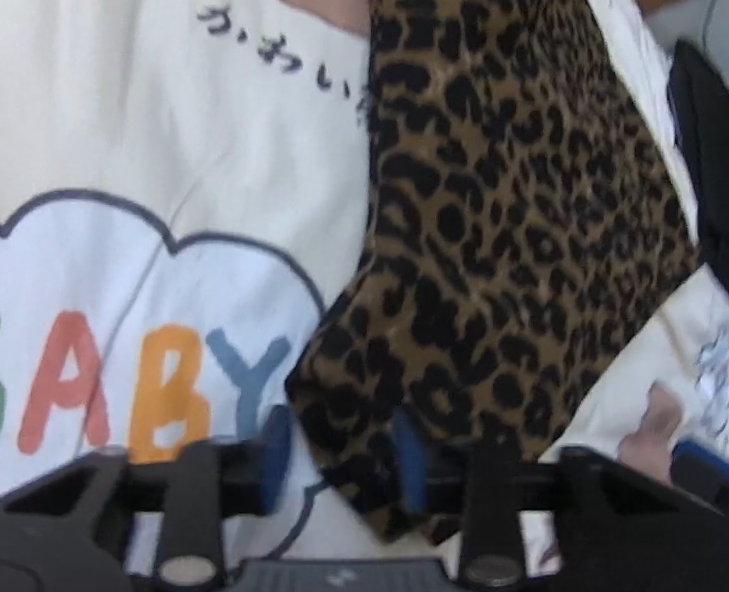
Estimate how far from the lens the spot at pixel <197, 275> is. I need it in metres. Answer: About 0.173 metres.
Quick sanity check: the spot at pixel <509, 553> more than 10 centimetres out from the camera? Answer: No.
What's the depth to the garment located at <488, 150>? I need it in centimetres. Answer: About 24.4 centimetres.
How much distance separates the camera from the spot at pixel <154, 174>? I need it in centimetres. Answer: About 16.8 centimetres.
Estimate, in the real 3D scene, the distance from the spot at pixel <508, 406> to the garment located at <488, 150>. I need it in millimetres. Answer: About 121 millimetres.
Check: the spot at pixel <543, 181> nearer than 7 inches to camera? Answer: No.
